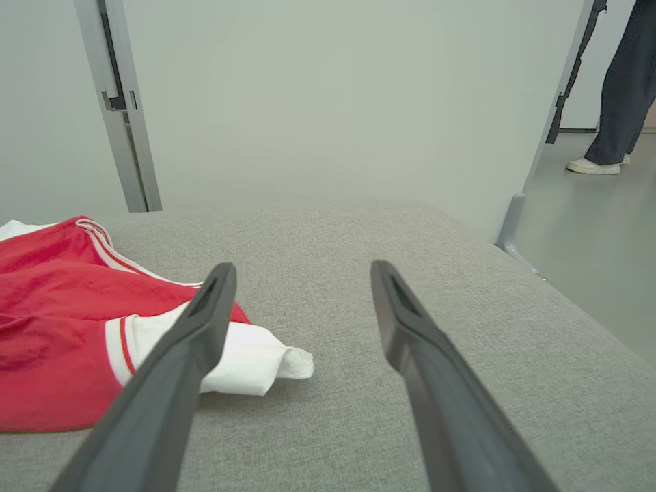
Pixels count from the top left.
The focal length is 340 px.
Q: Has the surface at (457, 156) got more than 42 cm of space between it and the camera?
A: yes
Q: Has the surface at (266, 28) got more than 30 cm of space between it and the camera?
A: yes
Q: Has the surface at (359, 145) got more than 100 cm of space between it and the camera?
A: no
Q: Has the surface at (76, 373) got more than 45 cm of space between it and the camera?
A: no
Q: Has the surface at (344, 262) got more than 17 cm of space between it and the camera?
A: yes
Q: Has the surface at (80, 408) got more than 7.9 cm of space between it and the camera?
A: yes
